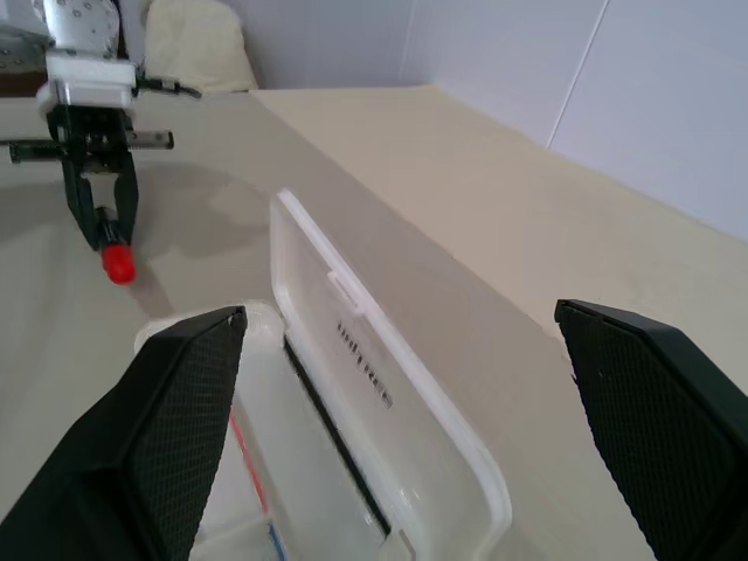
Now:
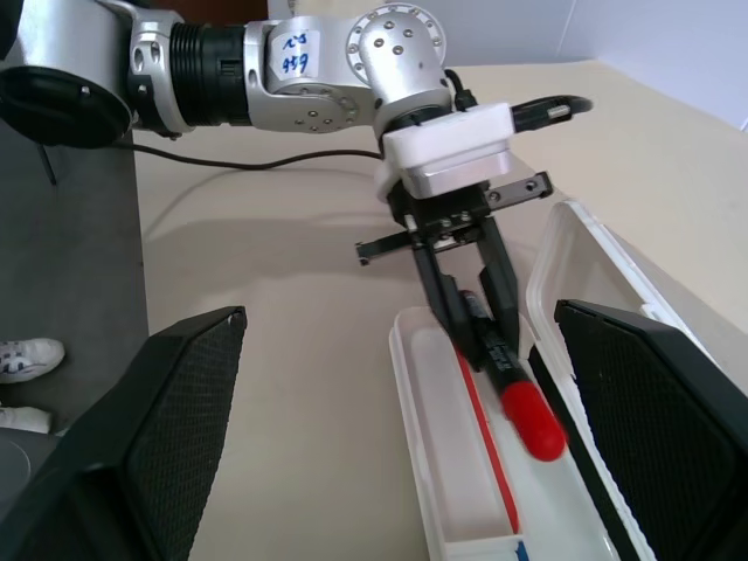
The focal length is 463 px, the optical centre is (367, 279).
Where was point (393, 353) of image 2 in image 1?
hidden
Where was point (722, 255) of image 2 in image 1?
[523, 250]
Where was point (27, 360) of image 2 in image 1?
out of view
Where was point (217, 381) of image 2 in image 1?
on the gripper
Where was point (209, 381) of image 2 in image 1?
on the gripper
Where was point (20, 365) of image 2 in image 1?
out of view
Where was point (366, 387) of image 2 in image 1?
hidden
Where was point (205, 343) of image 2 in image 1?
on the gripper
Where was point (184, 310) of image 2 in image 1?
out of view
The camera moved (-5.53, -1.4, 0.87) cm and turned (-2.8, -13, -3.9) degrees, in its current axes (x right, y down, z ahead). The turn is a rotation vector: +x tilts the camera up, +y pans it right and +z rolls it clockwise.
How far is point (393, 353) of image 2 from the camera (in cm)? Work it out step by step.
In image 1: hidden, so can't triangulate
Depth by eye ~ 28.3 cm
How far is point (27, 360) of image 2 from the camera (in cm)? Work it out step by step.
In image 1: out of view, so can't triangulate
Depth by eye ~ 109.7 cm
